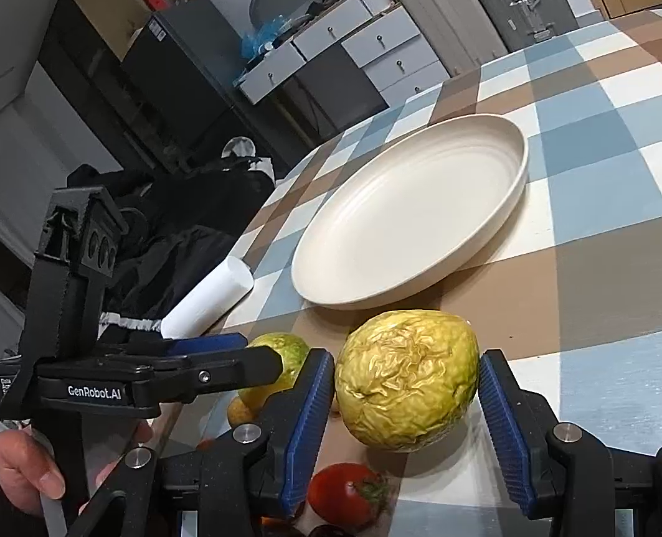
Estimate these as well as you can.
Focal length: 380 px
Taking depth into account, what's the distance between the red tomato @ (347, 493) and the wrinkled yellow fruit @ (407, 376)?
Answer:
approx 64 millimeters
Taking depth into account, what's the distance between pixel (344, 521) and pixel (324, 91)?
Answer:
approx 2485 millimeters
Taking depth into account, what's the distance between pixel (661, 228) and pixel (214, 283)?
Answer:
approx 394 millimeters
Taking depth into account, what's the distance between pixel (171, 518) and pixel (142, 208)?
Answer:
approx 838 millimeters
